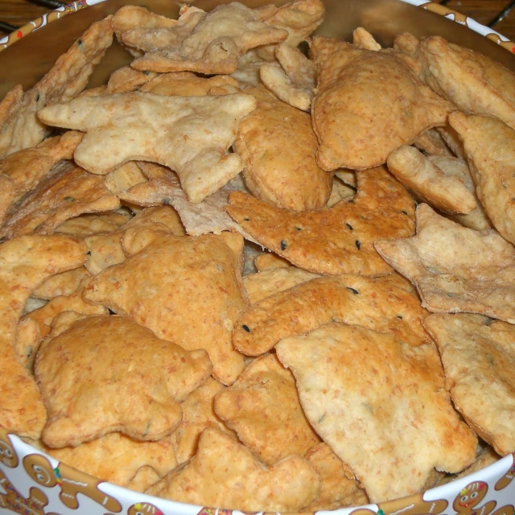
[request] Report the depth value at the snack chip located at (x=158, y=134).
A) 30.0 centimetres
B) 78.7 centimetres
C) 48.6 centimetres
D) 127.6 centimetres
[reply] A) 30.0 centimetres
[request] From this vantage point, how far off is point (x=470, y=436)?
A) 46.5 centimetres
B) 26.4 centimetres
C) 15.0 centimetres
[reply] B) 26.4 centimetres
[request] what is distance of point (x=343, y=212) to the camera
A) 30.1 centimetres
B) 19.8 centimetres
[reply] A) 30.1 centimetres
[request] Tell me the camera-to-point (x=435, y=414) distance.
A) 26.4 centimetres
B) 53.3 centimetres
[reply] A) 26.4 centimetres
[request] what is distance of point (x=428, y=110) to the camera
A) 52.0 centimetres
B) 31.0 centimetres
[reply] B) 31.0 centimetres
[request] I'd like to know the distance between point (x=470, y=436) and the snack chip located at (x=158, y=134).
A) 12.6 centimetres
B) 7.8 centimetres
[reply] A) 12.6 centimetres
